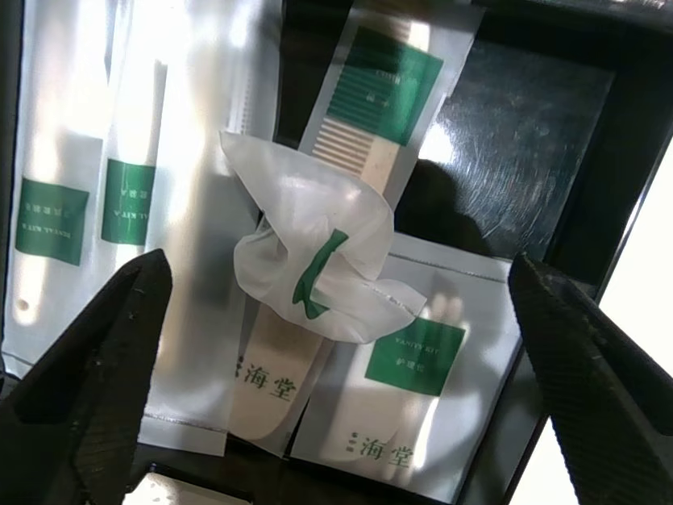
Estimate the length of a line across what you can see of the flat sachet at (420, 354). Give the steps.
Physical span ≈ 9.4 cm
Edge pixels: (370, 478), (463, 251)
Span in the image = √((463 - 370)² + (478 - 251)²) = 245 px
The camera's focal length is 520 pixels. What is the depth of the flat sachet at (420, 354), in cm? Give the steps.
Depth = focal length · physical span / span in the image = 520 · 9.4 / 245 = 20.0 cm
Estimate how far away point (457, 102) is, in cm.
16.9
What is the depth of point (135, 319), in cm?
10.4
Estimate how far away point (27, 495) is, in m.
0.067
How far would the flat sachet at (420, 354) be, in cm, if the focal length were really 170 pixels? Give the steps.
Depth = focal length · physical span / span in the image = 170 · 9.4 / 245 = 6.5 cm
